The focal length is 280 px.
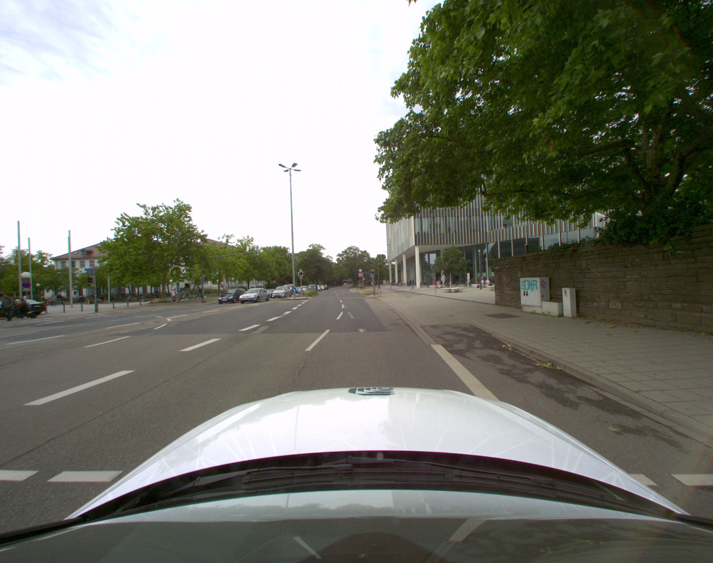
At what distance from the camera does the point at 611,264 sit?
300 inches

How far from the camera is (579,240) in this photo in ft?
29.3

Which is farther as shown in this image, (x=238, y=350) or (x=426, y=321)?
(x=426, y=321)

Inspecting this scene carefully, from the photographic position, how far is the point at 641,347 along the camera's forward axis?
5017 mm

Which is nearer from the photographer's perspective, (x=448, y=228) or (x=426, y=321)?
(x=426, y=321)

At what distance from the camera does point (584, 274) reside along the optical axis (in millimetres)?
8542

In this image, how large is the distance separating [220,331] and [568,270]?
1200 cm

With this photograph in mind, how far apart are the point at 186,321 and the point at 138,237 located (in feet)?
89.3

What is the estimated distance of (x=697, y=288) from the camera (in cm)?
571

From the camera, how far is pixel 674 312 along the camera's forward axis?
616 centimetres

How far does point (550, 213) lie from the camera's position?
16021 mm

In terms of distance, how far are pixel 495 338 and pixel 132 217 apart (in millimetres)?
39607

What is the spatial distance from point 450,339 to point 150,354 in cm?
707

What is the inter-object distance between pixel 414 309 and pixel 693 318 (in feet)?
33.0

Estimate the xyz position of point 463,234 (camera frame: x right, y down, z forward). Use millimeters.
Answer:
(20776, -8851, 52640)

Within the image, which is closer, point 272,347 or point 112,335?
point 272,347

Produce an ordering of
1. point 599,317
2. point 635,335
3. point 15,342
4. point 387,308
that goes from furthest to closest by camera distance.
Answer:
point 387,308
point 15,342
point 599,317
point 635,335

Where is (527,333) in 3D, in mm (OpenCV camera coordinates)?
(4391, 1328, 6934)

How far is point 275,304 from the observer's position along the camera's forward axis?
2278cm

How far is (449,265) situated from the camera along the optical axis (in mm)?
35935

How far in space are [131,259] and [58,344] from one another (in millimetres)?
26755

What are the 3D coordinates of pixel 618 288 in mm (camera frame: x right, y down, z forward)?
(7310, 204, 7424)

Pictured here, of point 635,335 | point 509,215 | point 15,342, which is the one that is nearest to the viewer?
point 635,335
